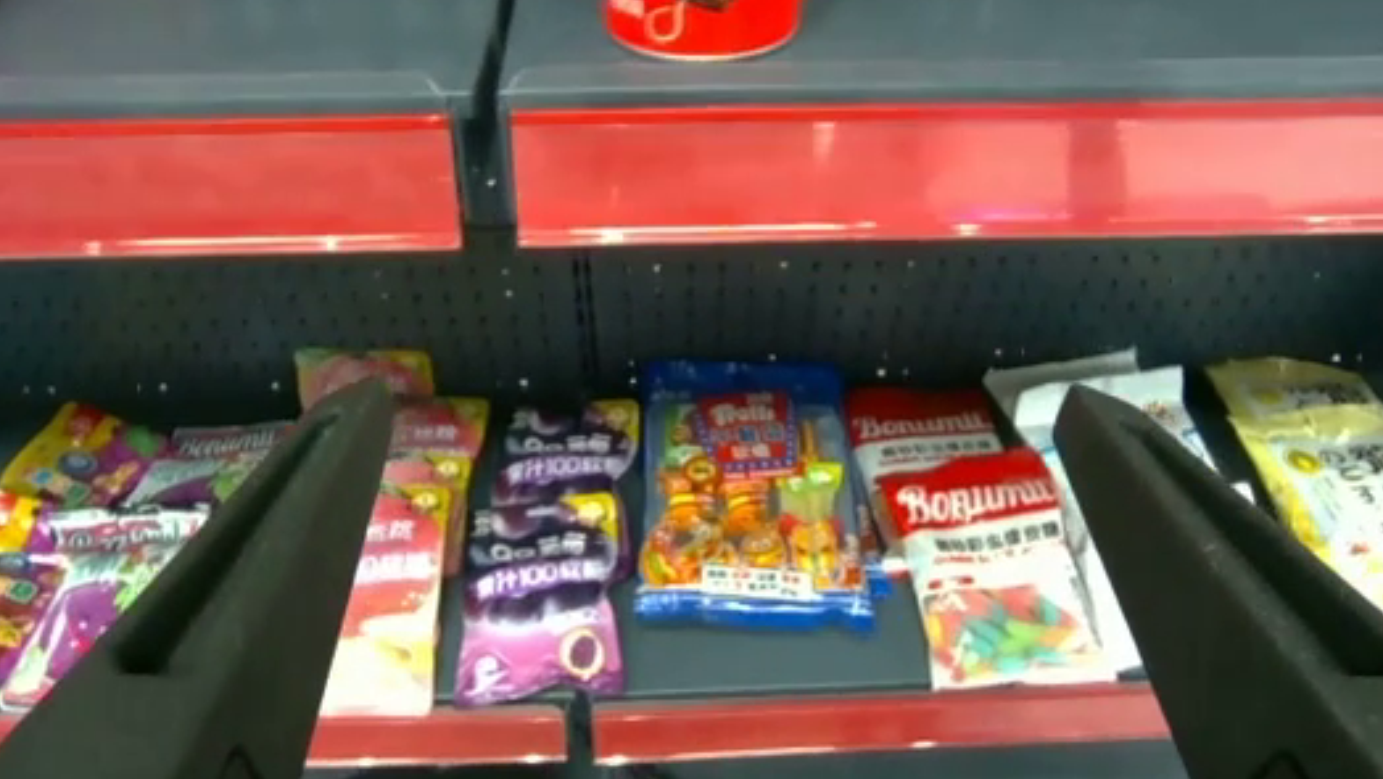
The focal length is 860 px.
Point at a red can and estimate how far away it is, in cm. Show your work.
Position in the image: (692, 9)
Endpoints: (608, 10), (801, 10)
Apparent size = 801 - 608 = 193 px
Physical size ≈ 6.8 cm
Distance = focal length · physical size / apparent size = 860 · 6.8 / 193 = 30.3 cm
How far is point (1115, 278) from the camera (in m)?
0.704
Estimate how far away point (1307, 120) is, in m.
0.294
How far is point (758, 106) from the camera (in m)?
0.280
